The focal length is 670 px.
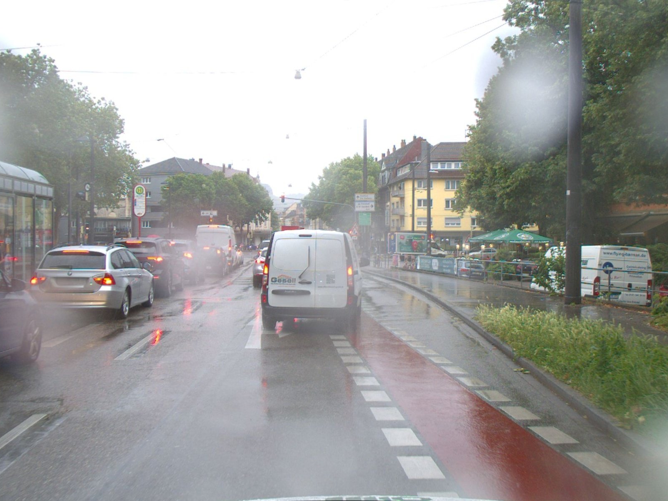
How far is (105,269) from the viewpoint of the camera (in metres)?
13.1

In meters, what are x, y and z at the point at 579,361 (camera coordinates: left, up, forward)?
(-2.79, -1.21, 7.63)

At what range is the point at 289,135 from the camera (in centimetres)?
5792

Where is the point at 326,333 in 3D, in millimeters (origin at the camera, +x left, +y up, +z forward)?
(124, -1352, 11554)

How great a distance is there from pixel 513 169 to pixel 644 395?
1129 inches

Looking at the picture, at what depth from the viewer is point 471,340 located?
11367 mm

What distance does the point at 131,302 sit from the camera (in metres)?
13.9

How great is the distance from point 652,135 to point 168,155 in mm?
43875

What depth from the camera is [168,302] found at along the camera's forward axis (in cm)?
1755

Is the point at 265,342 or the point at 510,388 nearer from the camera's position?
the point at 510,388

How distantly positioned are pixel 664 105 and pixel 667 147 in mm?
1945

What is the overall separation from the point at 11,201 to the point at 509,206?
2418 centimetres

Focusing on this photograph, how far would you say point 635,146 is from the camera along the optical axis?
25.5 m

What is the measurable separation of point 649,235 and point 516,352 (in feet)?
160

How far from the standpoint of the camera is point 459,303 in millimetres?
17282

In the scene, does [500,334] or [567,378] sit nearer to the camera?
[567,378]

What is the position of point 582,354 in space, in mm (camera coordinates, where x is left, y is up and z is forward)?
(-2888, -1150, 7816)

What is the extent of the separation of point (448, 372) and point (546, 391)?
1251mm

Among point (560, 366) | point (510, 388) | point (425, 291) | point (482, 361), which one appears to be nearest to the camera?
point (510, 388)

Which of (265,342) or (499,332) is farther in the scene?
(265,342)

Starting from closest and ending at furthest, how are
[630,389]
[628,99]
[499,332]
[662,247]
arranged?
[630,389] → [499,332] → [628,99] → [662,247]

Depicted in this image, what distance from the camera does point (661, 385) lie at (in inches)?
237

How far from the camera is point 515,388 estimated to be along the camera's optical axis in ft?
24.5
